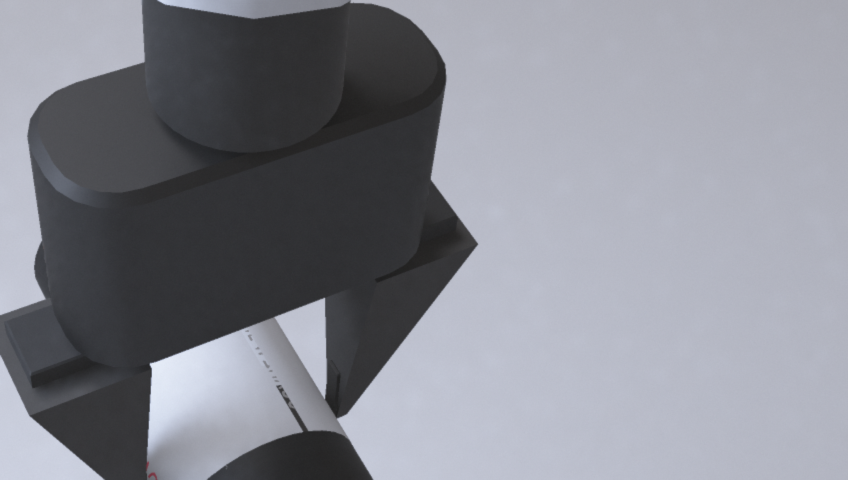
* **depth of the spot at pixel (368, 98) (centimeters):** 32.3
* **the spot at pixel (759, 115) camera depth (centimeters):** 121.7
* **Euclidean distance the spot at pixel (353, 420) to the spot at pixel (111, 408) (centimeters):** 51.7
* **closest to lens, the spot at pixel (111, 408) or the spot at pixel (295, 318):** spot at pixel (111, 408)
* **more remote of the spot at pixel (266, 341) and the spot at pixel (353, 420):** spot at pixel (353, 420)
* **estimated depth of the spot at pixel (668, 78) (centimeters):** 127.6
